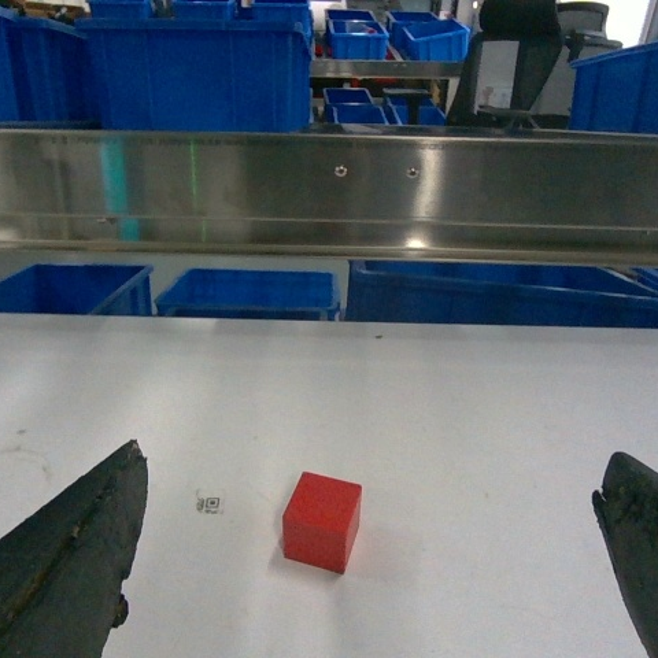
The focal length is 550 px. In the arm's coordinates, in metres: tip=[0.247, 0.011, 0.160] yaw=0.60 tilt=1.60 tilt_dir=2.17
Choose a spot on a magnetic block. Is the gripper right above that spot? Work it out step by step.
Magnetic block: at (322, 521)
Spot straight below the gripper: below the picture
Error right in the picture ≈ -0.008 m
Error up in the picture ≈ 0.129 m
Picture right, in the arm's axes = (cos(yaw), sin(yaw)) = (cos(0.60), sin(0.60)) = (0.825, 0.565)
Picture up, in the arm's axes = (-sin(yaw), cos(yaw)) = (-0.565, 0.825)
Move = error right × picture right + error up × picture up = -0.008 × (0.825, 0.565) + 0.129 × (-0.565, 0.825) = (-0.079, 0.102) m
Goal = tip + move = (0.247, 0.011) + (-0.079, 0.102) = (0.168, 0.113) m
Length of the move = √((-0.079)² + 0.102²) = 0.129 m
Lined up (within 0.02 m)? 0.129 ≥ 0.02, so no
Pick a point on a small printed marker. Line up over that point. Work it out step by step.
Small printed marker: at (206, 503)
Spot straight below the gripper: below the picture
Error right in the picture ≈ -0.080 m
Error up in the picture ≈ 0.170 m
Picture right, in the arm's axes = (cos(yaw), sin(yaw)) = (cos(0.60), sin(0.60)) = (0.825, 0.565)
Picture up, in the arm's axes = (-sin(yaw), cos(yaw)) = (-0.565, 0.825)
Move = error right × picture right + error up × picture up = -0.080 × (0.825, 0.565) + 0.170 × (-0.565, 0.825) = (-0.162, 0.095) m
Goal = tip + move = (0.247, 0.011) + (-0.162, 0.095) = (0.085, 0.106) m
Length of the move = √((-0.162)² + 0.095²) = 0.188 m
Lined up already (within 0.02 m)? 0.188 ≥ 0.02, so no
